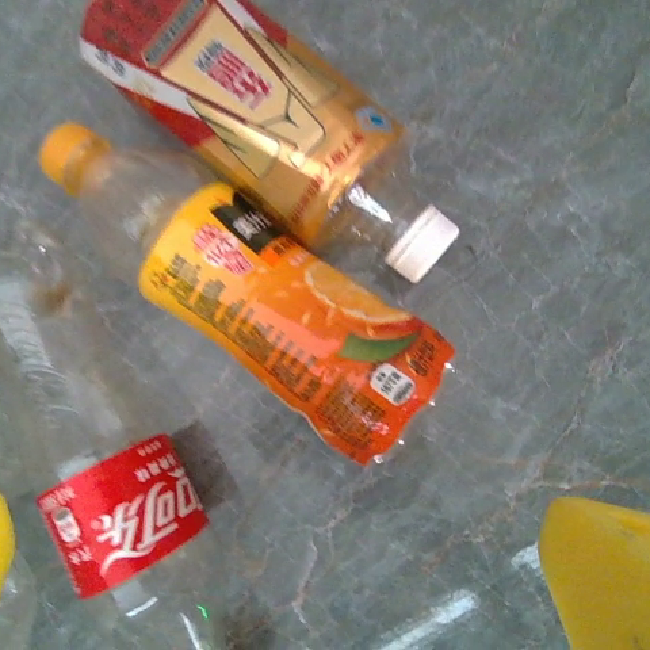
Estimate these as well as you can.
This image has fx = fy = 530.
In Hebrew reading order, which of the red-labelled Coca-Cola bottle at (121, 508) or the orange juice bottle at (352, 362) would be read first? the orange juice bottle
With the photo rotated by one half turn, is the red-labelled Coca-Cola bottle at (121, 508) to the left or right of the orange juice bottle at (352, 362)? right
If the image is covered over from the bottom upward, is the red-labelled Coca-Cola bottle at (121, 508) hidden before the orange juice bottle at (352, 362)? yes
